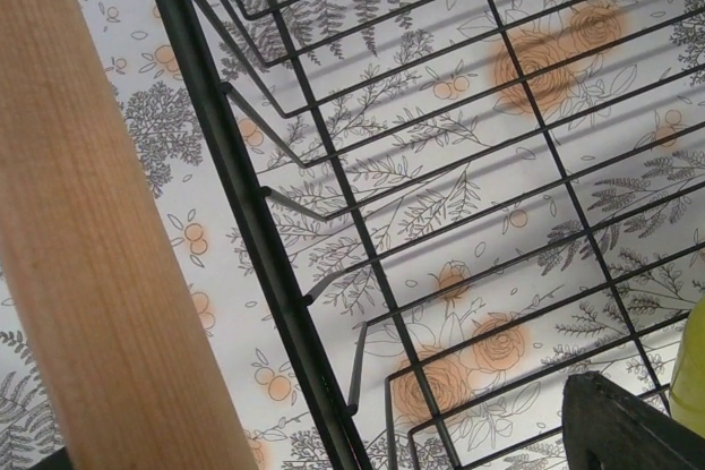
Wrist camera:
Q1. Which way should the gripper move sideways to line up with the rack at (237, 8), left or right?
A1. left

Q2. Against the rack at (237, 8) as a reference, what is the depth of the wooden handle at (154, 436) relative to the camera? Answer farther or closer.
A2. closer

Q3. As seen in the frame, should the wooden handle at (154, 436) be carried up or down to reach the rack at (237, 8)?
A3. up

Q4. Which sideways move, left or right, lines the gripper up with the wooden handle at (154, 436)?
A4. left

